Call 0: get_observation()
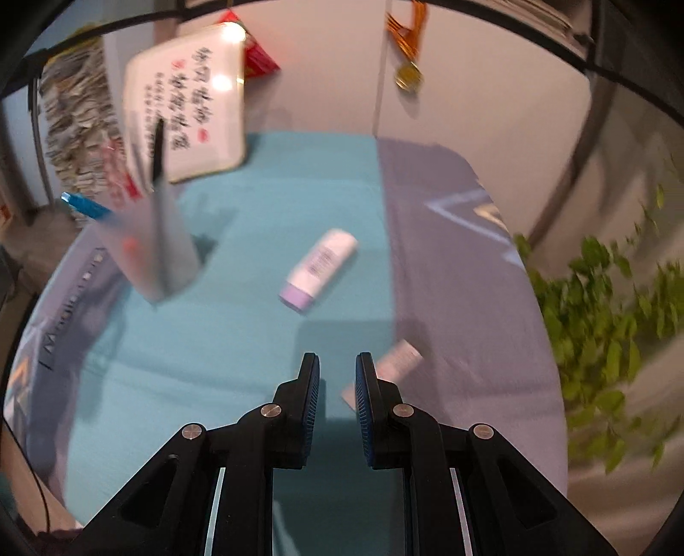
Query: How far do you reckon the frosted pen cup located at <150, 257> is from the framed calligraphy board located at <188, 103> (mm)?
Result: about 261 millimetres
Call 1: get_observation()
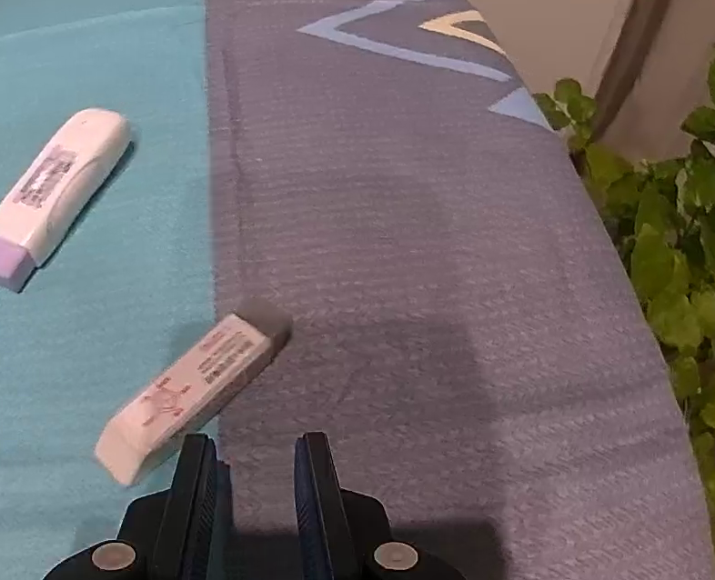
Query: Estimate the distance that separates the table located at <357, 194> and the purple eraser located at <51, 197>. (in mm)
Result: about 108 millimetres
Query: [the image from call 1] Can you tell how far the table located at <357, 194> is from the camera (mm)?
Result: about 202 millimetres
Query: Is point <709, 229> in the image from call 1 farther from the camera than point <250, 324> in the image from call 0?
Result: yes
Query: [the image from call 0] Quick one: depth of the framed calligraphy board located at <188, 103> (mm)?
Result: about 246 millimetres
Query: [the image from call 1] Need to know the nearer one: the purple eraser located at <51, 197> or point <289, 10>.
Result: the purple eraser located at <51, 197>
